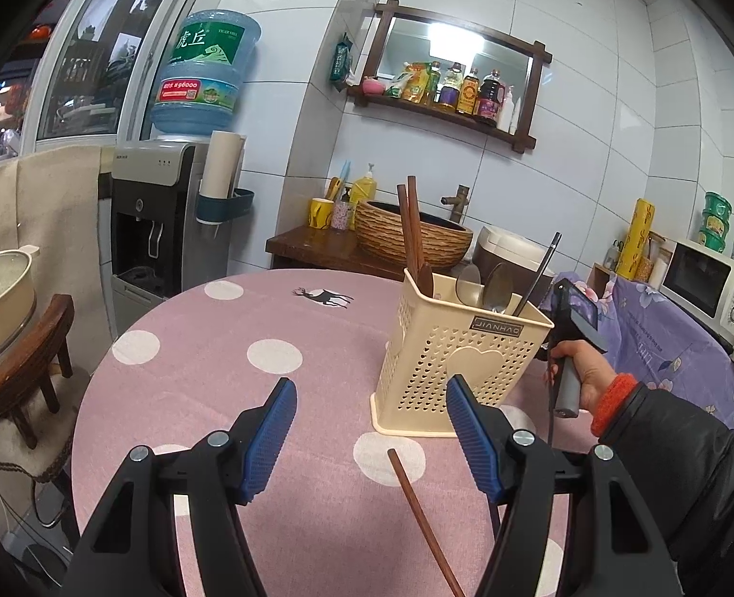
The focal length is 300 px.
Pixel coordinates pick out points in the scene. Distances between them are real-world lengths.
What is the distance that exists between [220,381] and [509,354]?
291 mm

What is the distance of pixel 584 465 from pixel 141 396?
0.34m

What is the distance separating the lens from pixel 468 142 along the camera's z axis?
1.00 metres

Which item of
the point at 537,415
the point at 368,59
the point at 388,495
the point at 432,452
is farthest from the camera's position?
the point at 368,59

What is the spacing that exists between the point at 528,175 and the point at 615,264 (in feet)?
1.86

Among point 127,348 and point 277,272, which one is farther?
point 277,272

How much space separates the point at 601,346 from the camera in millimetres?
282

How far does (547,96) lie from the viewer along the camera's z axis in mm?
847

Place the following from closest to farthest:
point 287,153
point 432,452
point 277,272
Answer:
1. point 432,452
2. point 277,272
3. point 287,153

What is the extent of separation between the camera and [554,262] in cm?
111.2

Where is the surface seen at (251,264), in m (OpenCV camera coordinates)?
(-0.376, -0.112, 0.900)

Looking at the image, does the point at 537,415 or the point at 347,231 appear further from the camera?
the point at 347,231

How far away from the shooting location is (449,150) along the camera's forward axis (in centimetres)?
103.2

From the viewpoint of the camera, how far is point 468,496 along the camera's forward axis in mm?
214

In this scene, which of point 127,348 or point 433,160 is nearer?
point 127,348

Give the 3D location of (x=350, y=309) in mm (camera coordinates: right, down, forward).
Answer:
(-29, 19, 513)

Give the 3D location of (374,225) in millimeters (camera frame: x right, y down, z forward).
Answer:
(22, -204, 800)

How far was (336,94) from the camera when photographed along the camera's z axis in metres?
0.89

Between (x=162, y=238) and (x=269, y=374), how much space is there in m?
0.57

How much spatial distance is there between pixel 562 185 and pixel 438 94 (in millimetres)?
643

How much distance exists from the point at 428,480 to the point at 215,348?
0.28 meters

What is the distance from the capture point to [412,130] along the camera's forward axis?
1025mm

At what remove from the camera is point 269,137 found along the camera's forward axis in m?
0.74
